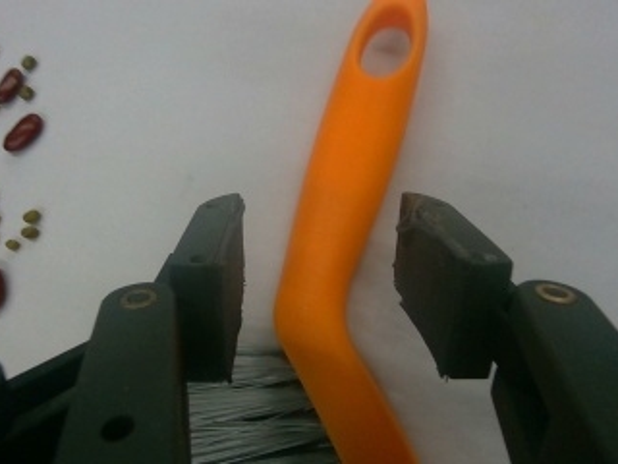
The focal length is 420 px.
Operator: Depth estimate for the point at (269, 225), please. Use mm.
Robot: 133 millimeters
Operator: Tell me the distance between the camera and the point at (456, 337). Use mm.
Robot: 76 millimeters
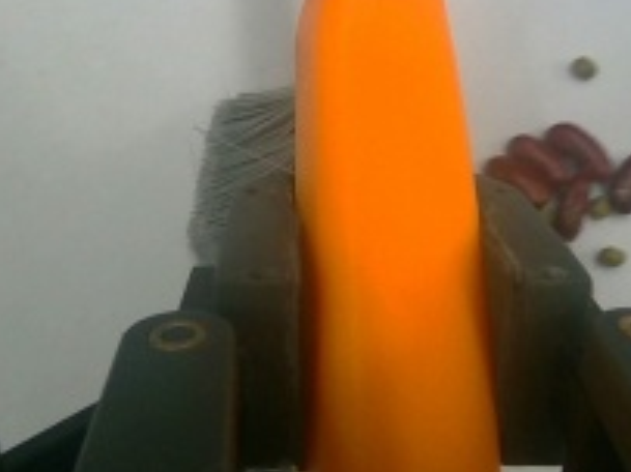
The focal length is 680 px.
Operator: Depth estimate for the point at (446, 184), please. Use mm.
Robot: 89 millimeters
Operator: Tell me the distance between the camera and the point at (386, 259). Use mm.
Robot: 84 millimeters
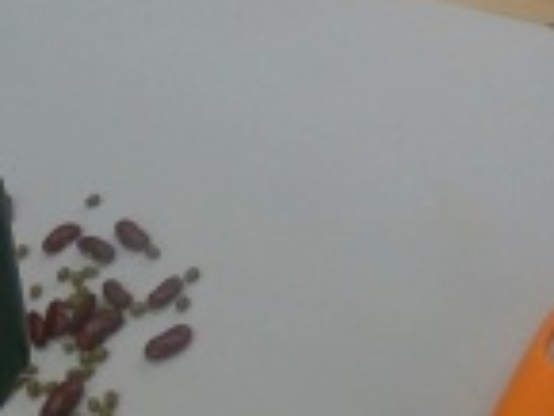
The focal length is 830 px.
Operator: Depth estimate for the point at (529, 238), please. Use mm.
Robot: 295 millimeters
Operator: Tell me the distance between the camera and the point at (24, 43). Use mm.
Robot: 427 millimeters
